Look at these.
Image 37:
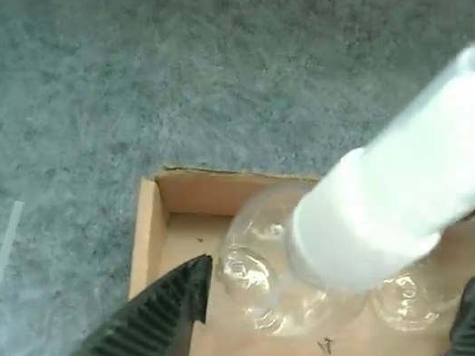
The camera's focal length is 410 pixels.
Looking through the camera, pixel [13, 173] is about 18.6 centimetres away.
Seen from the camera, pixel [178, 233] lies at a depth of 18.6 centimetres.
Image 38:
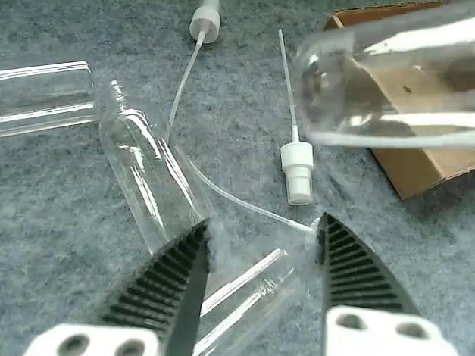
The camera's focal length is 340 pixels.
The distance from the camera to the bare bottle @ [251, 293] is 20.9 centimetres.
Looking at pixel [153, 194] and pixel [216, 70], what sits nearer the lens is pixel [153, 194].
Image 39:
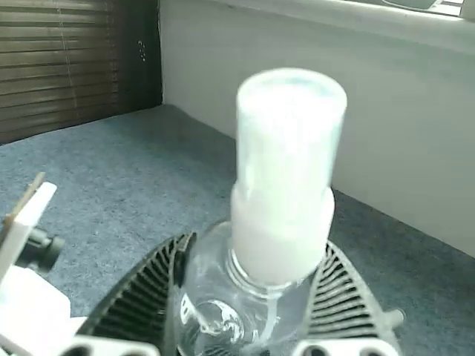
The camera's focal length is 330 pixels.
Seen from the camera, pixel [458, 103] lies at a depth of 39.4 centimetres.
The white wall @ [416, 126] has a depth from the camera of 44.0 centimetres.
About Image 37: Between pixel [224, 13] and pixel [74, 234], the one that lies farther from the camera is pixel [224, 13].
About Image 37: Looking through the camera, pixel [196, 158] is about 20.2 centimetres away.
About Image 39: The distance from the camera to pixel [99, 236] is 37.0 centimetres.
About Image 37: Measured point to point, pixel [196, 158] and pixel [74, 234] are 6.5 centimetres apart.
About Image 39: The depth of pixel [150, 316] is 8.5 centimetres.
